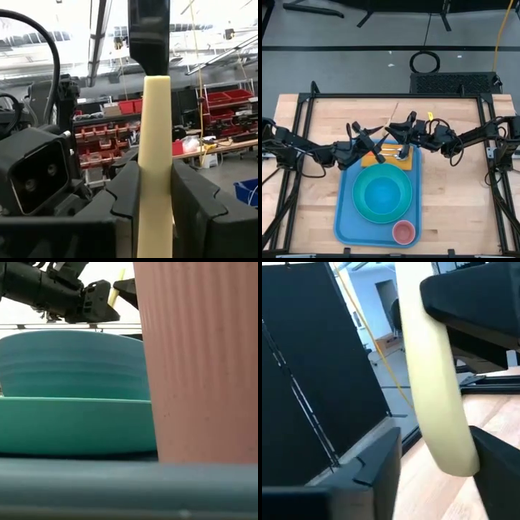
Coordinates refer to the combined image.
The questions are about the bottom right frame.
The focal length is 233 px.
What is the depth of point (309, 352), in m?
1.91
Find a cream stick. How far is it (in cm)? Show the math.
Pixel: (433, 384)
Edges: (408, 375), (453, 364)
Size in pixels = √((453 − 408)² + (375 − 364)²) = 46 px
True size ≈ 1.7 cm
Distance from the camera = focal length × true size / size in pixels = 233 × 1.7 / 46 = 8.6 cm
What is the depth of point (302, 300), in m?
1.88
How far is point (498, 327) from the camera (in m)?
0.09
